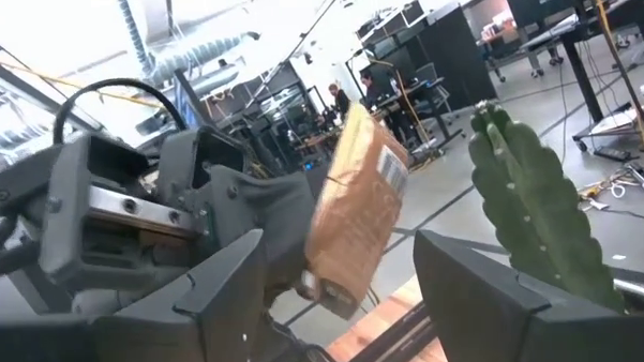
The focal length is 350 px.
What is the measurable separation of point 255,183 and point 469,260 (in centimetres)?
11.4

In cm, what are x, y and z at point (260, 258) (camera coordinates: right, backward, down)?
(-1.7, -9.3, 2.1)

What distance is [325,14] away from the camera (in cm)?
503.4

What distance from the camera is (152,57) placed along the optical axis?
4.097 metres

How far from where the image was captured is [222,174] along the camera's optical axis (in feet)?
0.561

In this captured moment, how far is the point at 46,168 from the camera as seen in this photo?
0.621ft

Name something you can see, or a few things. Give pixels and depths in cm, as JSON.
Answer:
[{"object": "packet", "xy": [358, 199], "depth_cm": 13.1}]

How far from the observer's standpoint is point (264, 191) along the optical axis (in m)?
0.170

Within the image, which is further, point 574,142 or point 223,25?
point 223,25

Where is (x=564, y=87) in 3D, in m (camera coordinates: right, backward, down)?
(3.056, -4.447, -1.183)

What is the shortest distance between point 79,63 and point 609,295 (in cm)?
442.4

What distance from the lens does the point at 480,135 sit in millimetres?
293

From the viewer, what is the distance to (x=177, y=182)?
19.8 cm

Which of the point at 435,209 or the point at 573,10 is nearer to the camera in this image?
the point at 573,10

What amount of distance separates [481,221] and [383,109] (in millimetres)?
2826

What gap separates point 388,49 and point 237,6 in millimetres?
2218

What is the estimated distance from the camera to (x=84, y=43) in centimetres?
328.2

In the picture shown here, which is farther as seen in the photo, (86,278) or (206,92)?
(206,92)
